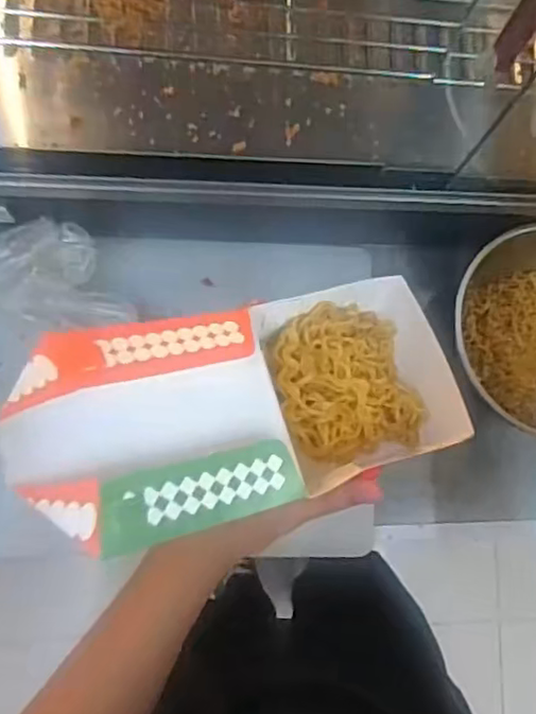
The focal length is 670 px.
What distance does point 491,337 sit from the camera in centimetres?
60.1

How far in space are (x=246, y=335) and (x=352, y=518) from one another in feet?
0.927

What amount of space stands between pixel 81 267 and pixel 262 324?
0.241 m

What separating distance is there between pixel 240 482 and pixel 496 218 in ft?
1.224

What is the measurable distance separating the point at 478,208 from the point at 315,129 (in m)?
0.155

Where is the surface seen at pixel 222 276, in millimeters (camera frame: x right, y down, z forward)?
(-41, -74, 630)

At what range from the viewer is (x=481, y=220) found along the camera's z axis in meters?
0.578

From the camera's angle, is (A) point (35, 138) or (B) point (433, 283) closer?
(A) point (35, 138)

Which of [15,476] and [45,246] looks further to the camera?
[45,246]

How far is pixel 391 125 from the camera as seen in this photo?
21.81 inches

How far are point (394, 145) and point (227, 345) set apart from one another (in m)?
0.288

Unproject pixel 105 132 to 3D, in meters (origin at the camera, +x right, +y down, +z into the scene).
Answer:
(-0.122, -0.169, 0.527)

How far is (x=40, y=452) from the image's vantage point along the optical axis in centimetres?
30.3

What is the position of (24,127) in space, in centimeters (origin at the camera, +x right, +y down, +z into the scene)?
(-17.7, -16.7, 51.5)

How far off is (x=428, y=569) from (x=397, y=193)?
3.425 ft

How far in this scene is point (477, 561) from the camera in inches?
56.46

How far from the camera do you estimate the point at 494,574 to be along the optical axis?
143.1 centimetres

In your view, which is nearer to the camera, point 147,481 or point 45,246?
point 147,481

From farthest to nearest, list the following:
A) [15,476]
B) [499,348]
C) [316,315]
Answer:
[499,348] > [316,315] > [15,476]

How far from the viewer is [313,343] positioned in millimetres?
401

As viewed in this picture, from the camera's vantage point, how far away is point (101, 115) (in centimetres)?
52.6

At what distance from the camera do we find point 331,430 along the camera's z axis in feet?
1.300

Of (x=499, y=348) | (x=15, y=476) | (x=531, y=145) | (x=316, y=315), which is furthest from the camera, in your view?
(x=531, y=145)
